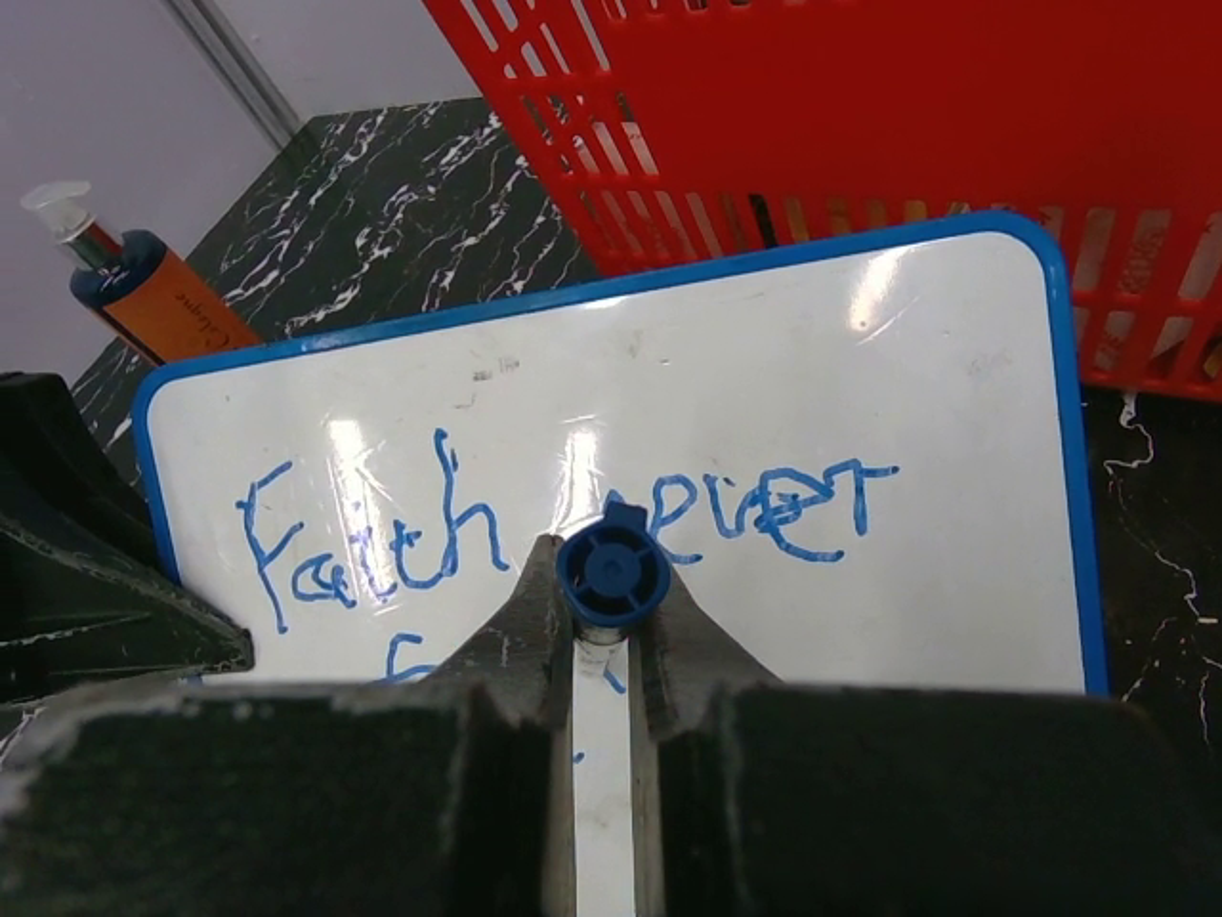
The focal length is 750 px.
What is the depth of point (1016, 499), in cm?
20.7
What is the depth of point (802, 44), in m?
0.235
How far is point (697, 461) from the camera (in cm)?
22.5
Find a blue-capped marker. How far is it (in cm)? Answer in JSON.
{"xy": [613, 568], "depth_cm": 9.8}
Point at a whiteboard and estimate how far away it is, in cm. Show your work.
Position in the image: (354, 486)
Endpoints: (159, 537), (1081, 449)
Apparent span = √((1081 - 159)² + (537 - 449)²) = 926 px
True span ≈ 29.9 cm
Depth = focal length × true span / apparent span = 750 × 29.9 / 926 = 24.2 cm
